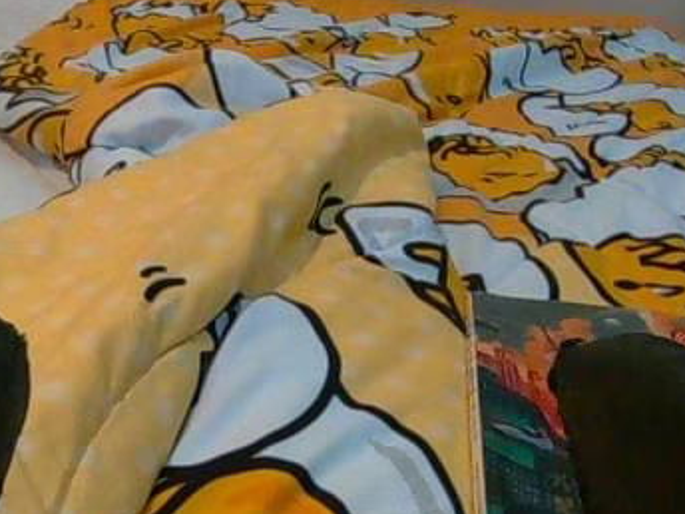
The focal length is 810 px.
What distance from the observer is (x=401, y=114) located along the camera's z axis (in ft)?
1.909

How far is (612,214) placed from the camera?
0.629 metres

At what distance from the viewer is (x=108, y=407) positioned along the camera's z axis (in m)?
0.306

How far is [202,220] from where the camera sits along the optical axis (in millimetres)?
399

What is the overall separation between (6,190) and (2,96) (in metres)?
0.119

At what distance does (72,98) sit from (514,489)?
0.495 metres

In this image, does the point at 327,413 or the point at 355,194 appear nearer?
the point at 327,413

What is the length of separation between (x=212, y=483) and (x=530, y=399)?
156mm

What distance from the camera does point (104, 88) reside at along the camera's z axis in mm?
626

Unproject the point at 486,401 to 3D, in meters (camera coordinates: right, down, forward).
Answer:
(0.062, 0.065, 0.375)

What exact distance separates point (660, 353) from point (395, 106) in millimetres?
500

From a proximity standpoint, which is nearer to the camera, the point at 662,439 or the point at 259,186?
the point at 662,439

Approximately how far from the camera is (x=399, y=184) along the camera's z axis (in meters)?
0.517

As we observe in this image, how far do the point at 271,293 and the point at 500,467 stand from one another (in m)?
0.131

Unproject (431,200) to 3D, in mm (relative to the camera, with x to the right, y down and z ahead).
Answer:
(52, -34, 516)

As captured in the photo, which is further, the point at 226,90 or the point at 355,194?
the point at 226,90

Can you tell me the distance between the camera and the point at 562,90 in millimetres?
938

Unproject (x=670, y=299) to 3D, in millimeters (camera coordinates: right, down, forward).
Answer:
(192, 26, 518)

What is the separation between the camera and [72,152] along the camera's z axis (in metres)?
0.594

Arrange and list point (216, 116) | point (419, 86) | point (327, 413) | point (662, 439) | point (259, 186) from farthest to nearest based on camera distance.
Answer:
point (419, 86) → point (216, 116) → point (259, 186) → point (327, 413) → point (662, 439)

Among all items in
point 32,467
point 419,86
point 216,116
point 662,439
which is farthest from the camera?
point 419,86

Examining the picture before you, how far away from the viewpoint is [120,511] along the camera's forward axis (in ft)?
0.947

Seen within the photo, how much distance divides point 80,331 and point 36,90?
0.417 metres
